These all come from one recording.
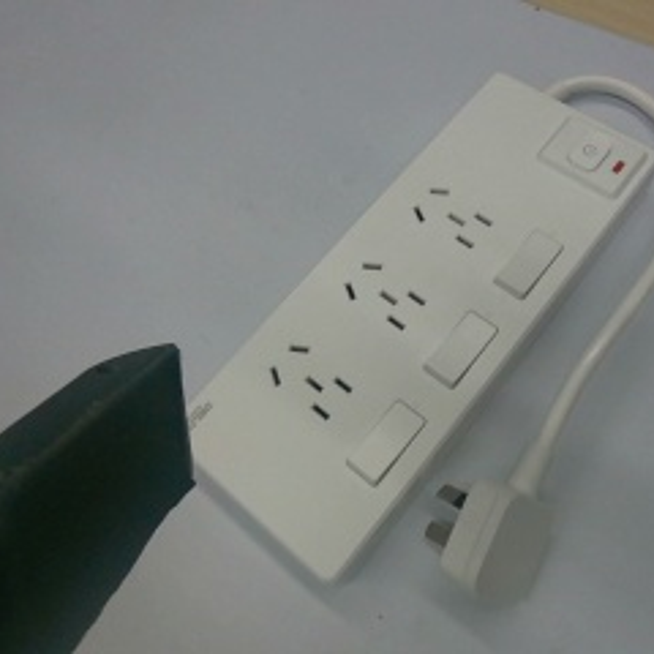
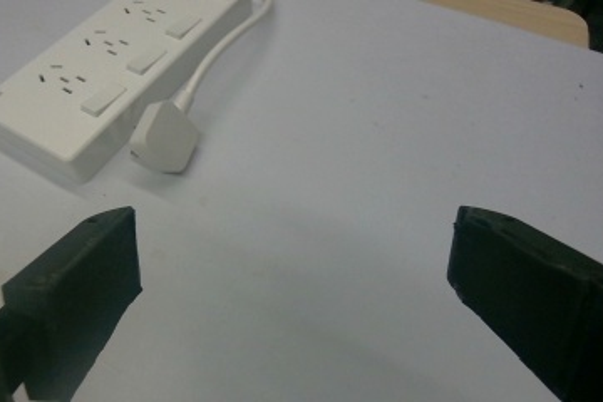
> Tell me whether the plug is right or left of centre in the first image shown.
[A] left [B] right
B
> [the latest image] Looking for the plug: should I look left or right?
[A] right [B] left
B
